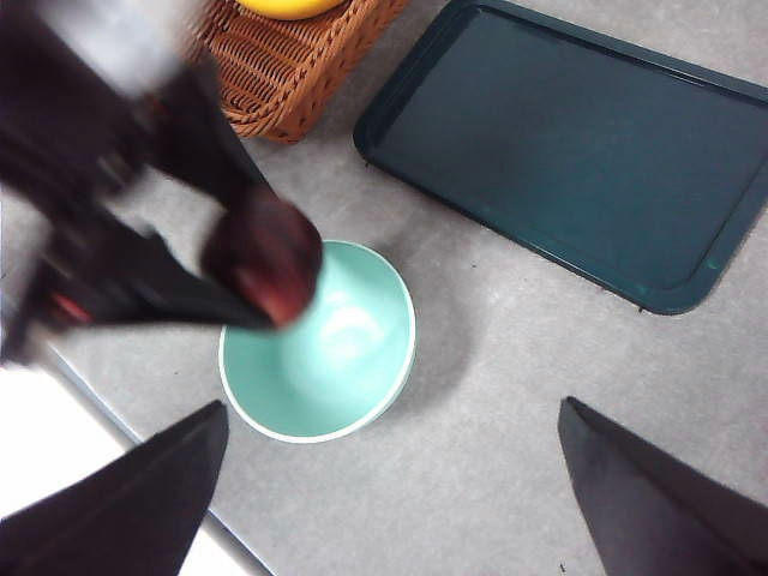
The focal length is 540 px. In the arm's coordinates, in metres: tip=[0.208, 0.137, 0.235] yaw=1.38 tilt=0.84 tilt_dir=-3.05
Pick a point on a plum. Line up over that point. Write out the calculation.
Plum: pixel (267, 255)
Spot straight below the gripper: (503, 488)
Error right in the image ≈ -0.071 m
Error up in the image ≈ 0.079 m
Image right, in the arm's axes = (cos(yaw), sin(yaw)) = (cos(1.38), sin(1.38)) = (0.190, 0.982)
Image up, in the arm's axes = (-sin(yaw), cos(yaw)) = (-0.982, 0.190)
Move = error right · image right + error up · image up = -0.071 · (0.190, 0.982) + 0.079 · (-0.982, 0.190) = (-0.091, -0.055) m
New position = tip + move = (0.208, 0.137) + (-0.091, -0.055) = (0.117, 0.082) m
Distance to move = √((-0.091)² + (-0.055)²) = 0.106 m
Already lined up (within 0.02 m)? 0.106 ≥ 0.02, so no
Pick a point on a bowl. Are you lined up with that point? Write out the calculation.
Bowl: pixel (321, 348)
Spot straight below the gripper: (503, 488)
Error right in the image ≈ -0.114 m
Error up in the image ≈ 0.091 m
Image right, in the arm's axes = (cos(yaw), sin(yaw)) = (cos(1.38), sin(1.38)) = (0.190, 0.982)
Image up, in the arm's axes = (-sin(yaw), cos(yaw)) = (-0.982, 0.190)
Move = error right · image right + error up · image up = -0.114 · (0.190, 0.982) + 0.091 · (-0.982, 0.190) = (-0.111, -0.095) m
New position = tip + move = (0.208, 0.137) + (-0.111, -0.095) = (0.097, 0.042) m
Distance to move = √((-0.111)² + (-0.095)²) = 0.146 m
Lined up (within 0.02 m)? 0.146 ≥ 0.02, so no
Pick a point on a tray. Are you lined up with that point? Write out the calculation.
Tray: pixel (577, 144)
Spot straight below the gripper: (503, 488)
Error right in the image ≈ 0.068 m
Error up in the image ≈ 0.217 m
Image right, in the arm's axes = (cos(yaw), sin(yaw)) = (cos(1.38), sin(1.38)) = (0.190, 0.982)
Image up, in the arm's axes = (-sin(yaw), cos(yaw)) = (-0.982, 0.190)
Move = error right · image right + error up · image up = 0.068 · (0.190, 0.982) + 0.217 · (-0.982, 0.190) = (-0.200, 0.108) m
New position = tip + move = (0.208, 0.137) + (-0.200, 0.108) = (0.008, 0.245) m
Distance to move = √((-0.200)² + 0.108²) = 0.227 m
Lined up (within 0.02 m)? 0.227 ≥ 0.02, so no
